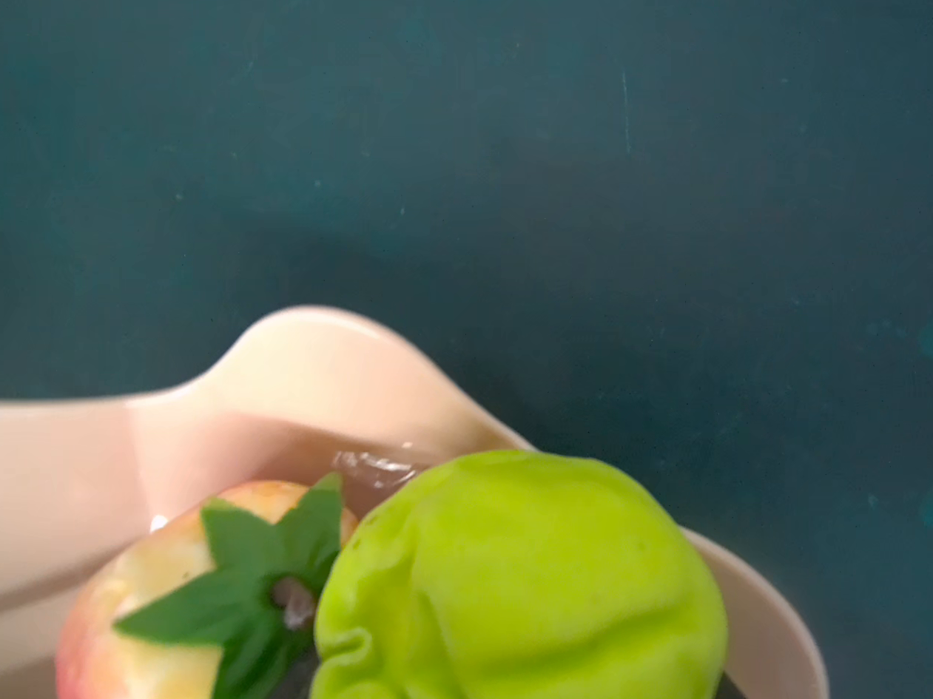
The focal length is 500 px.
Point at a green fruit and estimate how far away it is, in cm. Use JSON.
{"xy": [524, 626], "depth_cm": 6.4}
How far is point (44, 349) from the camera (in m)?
0.186
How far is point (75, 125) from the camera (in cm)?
18.8
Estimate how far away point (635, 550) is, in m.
0.069
